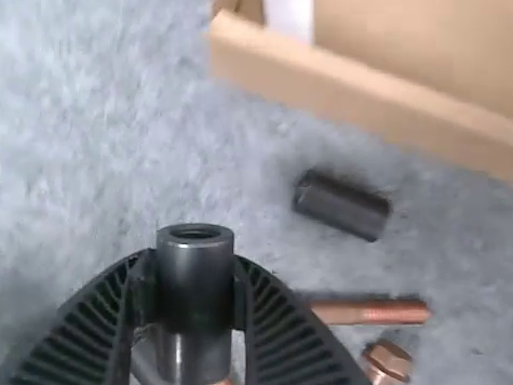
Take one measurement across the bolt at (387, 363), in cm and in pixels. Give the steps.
Physical size: about 1.7 cm
Opposite edges: (377, 343), (398, 384)
Size in the image = sqrt((398 - 377)^2 + (384 - 343)^2) = 46 px
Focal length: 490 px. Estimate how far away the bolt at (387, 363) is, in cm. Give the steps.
Depth = focal length * physical size / size in the image = 490 * 1.7 / 46 = 18.1 cm
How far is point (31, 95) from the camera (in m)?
0.195
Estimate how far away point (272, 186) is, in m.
0.198
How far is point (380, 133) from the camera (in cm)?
18.4
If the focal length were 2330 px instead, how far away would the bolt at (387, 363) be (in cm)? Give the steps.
Depth = focal length * physical size / size in the image = 2330 * 1.7 / 46 = 86.1 cm
